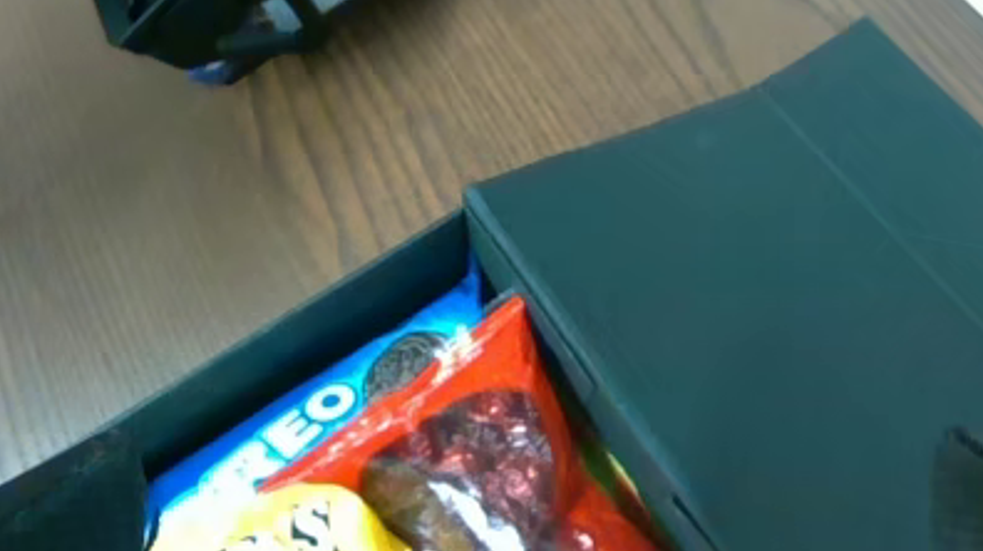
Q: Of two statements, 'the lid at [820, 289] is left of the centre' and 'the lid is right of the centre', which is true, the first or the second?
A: The second.
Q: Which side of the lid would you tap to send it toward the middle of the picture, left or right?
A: Right.
